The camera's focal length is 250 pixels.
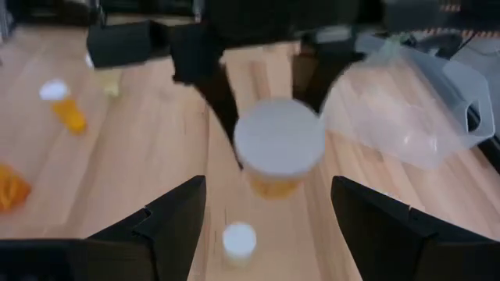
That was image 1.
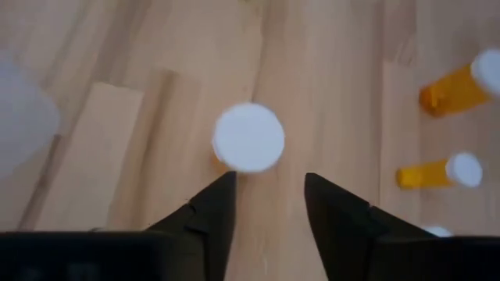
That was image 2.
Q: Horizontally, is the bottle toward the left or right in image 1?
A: Left.
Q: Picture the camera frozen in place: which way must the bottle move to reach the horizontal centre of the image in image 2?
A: Left.
